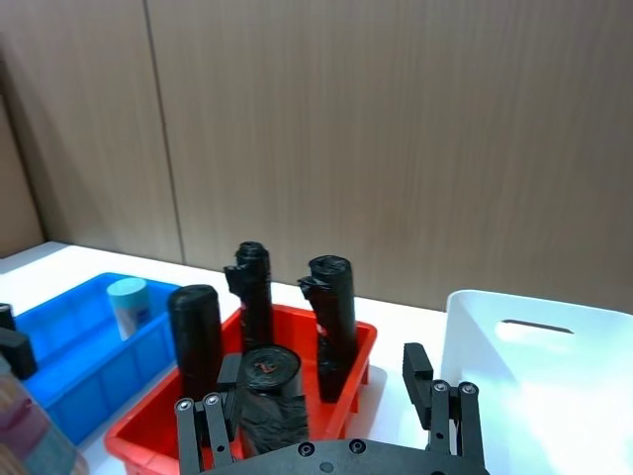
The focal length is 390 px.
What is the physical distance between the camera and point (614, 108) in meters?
0.436

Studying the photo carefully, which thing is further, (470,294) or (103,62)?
(103,62)

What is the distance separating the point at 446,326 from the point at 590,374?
0.176m

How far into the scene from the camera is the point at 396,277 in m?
0.618

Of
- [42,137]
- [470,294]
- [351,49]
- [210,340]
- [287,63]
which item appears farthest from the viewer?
[42,137]

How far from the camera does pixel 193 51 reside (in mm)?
607

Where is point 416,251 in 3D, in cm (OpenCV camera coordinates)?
(15.5, 2.1, 58.9)

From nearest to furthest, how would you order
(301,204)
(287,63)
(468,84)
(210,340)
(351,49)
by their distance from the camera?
1. (210,340)
2. (468,84)
3. (351,49)
4. (287,63)
5. (301,204)

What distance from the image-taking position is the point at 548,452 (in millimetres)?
370

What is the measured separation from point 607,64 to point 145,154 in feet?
2.269

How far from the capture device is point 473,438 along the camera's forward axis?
0.119 m

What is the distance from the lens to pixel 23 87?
2.435 ft

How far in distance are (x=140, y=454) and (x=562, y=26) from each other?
59.0cm

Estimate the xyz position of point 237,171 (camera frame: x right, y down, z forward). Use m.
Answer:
(-0.129, -0.111, 0.654)

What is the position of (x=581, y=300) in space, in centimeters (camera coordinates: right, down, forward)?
(36.3, 8.5, 52.6)

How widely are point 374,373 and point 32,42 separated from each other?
0.814 m

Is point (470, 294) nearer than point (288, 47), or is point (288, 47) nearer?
point (470, 294)

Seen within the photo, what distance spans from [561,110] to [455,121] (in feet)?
0.390

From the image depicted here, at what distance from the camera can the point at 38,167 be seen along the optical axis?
31.86 inches

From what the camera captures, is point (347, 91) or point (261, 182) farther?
point (261, 182)

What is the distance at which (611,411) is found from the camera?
39.4 cm

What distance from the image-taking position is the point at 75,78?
0.696 metres

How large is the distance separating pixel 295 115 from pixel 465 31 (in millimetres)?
251
